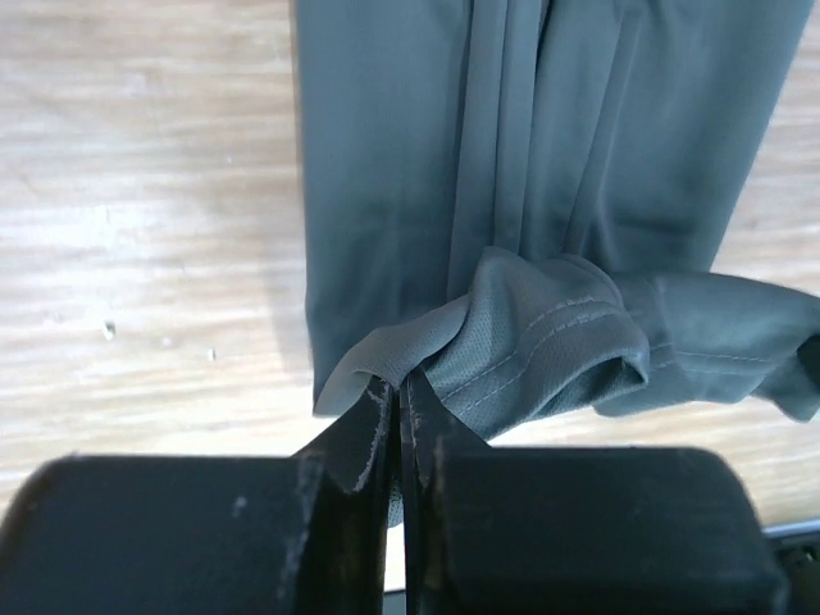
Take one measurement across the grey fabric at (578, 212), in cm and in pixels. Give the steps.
Actual span ~ 20.4 cm
Edges: (307, 220), (730, 209)
Span in the image = sqrt((730 - 307)**2 + (220 - 209)**2) = 423 px
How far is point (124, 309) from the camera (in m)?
0.22
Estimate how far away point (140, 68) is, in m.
0.18
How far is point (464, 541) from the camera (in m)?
0.04
